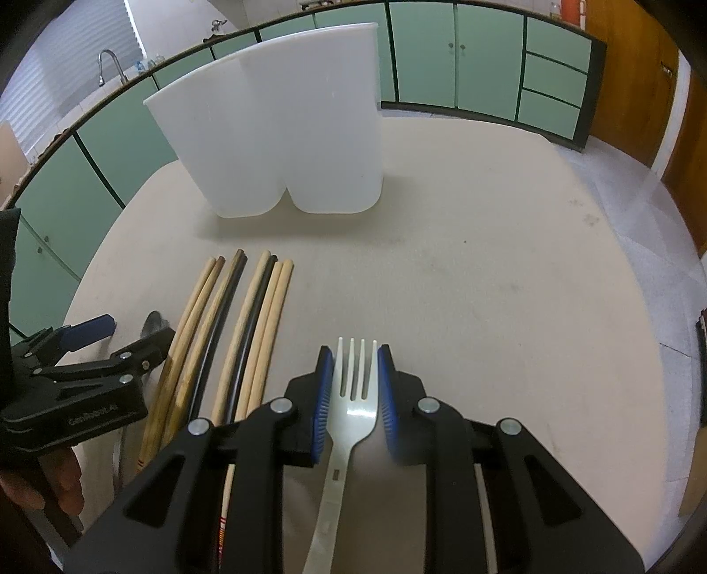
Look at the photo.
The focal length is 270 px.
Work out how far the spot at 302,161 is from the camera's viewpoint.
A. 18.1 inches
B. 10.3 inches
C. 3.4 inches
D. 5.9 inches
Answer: D. 5.9 inches
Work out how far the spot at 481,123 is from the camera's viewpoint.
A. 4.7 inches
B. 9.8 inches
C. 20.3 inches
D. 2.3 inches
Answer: B. 9.8 inches
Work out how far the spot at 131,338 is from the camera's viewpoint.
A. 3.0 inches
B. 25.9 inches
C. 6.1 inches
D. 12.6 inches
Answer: C. 6.1 inches
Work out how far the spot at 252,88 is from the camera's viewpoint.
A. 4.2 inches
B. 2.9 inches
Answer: A. 4.2 inches
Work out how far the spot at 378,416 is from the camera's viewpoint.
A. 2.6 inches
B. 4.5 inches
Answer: B. 4.5 inches
